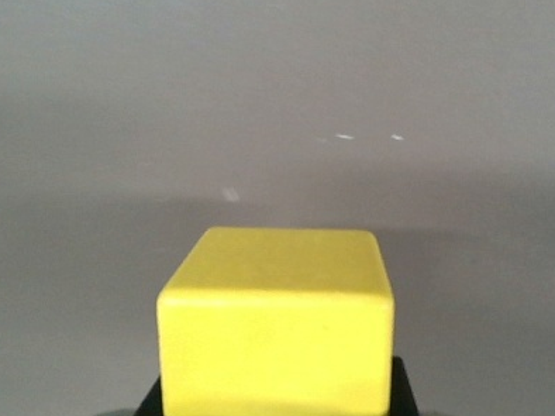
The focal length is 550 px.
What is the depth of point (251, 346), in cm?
11.6
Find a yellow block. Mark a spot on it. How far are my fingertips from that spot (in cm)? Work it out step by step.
Where the fingertips would meet: at (290, 387), depth ≈ 16.4 cm
Yellow block: at (276, 316), depth ≈ 11.5 cm
Forward = object depth − fingertip depth = 11.5 − 16.4 = -4.9 cm
Right of the fingertips ≈ 0.0 cm
Down from the fingertips ≈ -3.3 cm
Distance = √(forward² + right² + down²) = √((-4.9)² + 0.0² + (-3.3)²) = 5.9 cm
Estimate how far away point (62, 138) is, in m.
0.23
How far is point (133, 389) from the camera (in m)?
0.25
